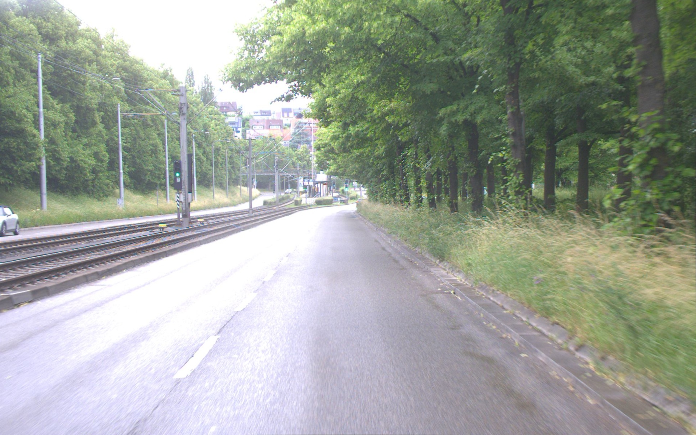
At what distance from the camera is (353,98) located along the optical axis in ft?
104

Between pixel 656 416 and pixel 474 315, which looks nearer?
pixel 656 416

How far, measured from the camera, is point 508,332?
1386 cm

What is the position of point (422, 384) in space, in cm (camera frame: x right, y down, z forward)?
(63, 139, 1016)

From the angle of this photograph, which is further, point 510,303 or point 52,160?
point 52,160

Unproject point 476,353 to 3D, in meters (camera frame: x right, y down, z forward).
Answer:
(1.30, 1.39, 12.32)

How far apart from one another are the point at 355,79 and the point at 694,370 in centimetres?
2800

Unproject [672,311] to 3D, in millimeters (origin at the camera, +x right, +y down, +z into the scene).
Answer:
(2412, 722, 9161)

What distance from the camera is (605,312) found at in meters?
11.1

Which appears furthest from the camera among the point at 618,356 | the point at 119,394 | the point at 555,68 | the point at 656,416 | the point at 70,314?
the point at 555,68

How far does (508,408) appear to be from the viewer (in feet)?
29.5

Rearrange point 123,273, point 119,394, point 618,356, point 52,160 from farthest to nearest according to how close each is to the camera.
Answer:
1. point 52,160
2. point 123,273
3. point 618,356
4. point 119,394

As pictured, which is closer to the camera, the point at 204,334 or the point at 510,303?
the point at 204,334

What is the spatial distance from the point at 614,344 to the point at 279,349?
341 cm

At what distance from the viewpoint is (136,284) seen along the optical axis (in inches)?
851

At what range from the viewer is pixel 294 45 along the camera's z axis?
2828cm

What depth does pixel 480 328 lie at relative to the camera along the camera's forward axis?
47.5 ft

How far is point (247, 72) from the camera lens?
3028cm

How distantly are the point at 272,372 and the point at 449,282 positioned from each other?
37.4 ft

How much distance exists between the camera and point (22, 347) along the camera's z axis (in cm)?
1242

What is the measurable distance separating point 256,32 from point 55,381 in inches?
829

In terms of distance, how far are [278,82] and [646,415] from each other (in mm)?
23338

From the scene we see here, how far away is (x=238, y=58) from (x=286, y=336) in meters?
18.2
